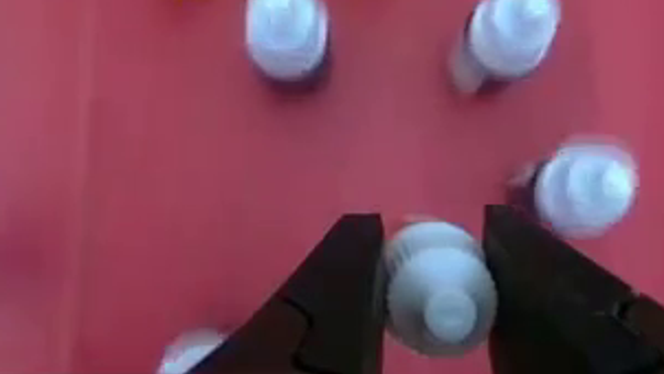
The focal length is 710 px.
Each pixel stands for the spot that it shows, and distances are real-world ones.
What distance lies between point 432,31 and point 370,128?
30 mm

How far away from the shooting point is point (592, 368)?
0.208 ft

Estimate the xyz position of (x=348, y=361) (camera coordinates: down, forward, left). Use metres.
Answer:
(0.015, 0.062, -0.001)

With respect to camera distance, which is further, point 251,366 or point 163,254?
point 163,254

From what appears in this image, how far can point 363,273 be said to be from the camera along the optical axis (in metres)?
0.081

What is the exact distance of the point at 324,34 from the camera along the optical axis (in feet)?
0.490

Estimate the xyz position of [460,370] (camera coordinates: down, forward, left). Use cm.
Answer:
(4.3, 17.3, -3.1)

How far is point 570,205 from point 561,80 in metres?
0.055

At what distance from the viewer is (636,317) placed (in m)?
0.070

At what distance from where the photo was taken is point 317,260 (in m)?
0.086

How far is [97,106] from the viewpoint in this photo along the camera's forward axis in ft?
0.595

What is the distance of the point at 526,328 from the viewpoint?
80 millimetres

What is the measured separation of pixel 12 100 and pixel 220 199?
5.9 cm

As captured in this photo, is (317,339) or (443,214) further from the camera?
(443,214)

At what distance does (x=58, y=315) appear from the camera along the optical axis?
0.177 m

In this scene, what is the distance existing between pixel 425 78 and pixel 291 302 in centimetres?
11.8

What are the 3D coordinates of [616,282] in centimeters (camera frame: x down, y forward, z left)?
(1.1, 7.9, -3.2)

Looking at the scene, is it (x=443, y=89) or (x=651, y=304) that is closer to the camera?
(x=651, y=304)

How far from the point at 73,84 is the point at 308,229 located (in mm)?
71

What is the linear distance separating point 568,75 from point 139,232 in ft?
0.380

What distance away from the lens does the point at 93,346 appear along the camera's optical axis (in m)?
0.177
